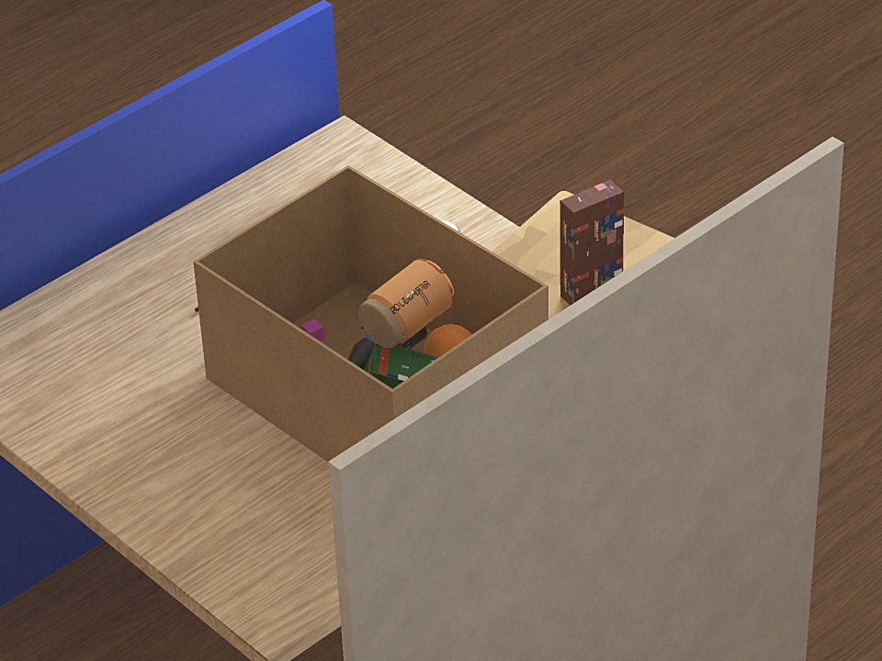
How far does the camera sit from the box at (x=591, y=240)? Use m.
4.28 m
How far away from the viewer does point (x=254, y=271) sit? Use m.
4.22 m
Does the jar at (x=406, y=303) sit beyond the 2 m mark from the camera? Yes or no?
Yes
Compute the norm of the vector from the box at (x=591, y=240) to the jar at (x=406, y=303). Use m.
0.38 m
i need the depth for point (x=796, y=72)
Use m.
5.79 m
